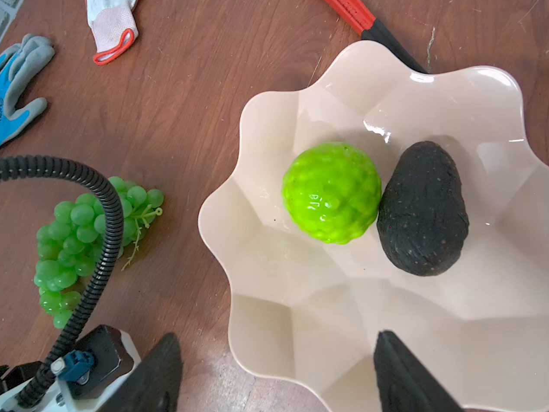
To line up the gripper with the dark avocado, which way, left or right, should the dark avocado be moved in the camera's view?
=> left
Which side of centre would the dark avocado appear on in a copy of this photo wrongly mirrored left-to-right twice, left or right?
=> right
